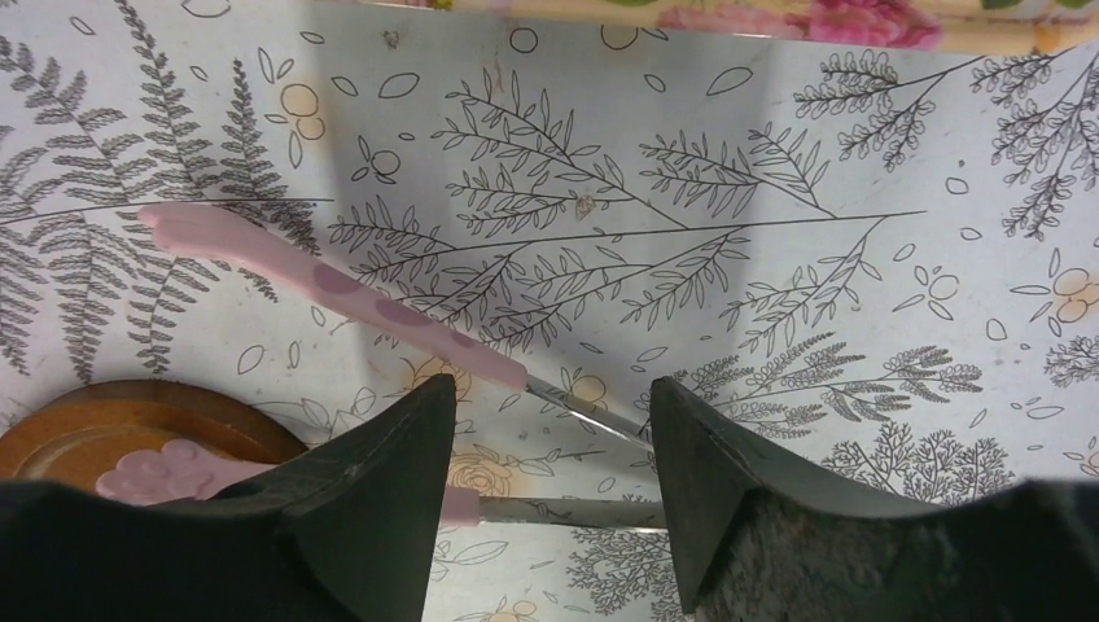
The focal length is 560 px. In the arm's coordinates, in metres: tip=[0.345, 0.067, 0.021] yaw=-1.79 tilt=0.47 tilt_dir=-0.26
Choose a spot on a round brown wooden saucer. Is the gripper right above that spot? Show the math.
Round brown wooden saucer: pixel (108, 420)
Going straight down, the gripper lands at: (551, 357)
Gap right in the picture ≈ -0.126 m
Gap up in the picture ≈ -0.013 m
Picture right, in the arm's axes = (cos(yaw), sin(yaw)) = (cos(-1.79), sin(-1.79)) = (-0.217, -0.976)
Picture up, in the arm's axes = (-sin(yaw), cos(yaw)) = (0.976, -0.217)
Move = gap right × picture right + gap up × picture up = -0.126 × (-0.217, -0.976) + (-0.013) × (0.976, -0.217) = (0.015, 0.126) m
New position = tip + move = (0.345, 0.067) + (0.015, 0.126) = (0.360, 0.193) m
Distance to move = √(0.015² + 0.126²) = 0.127 m
Lined up (within 0.02 m)? 0.127 ≥ 0.02, so no
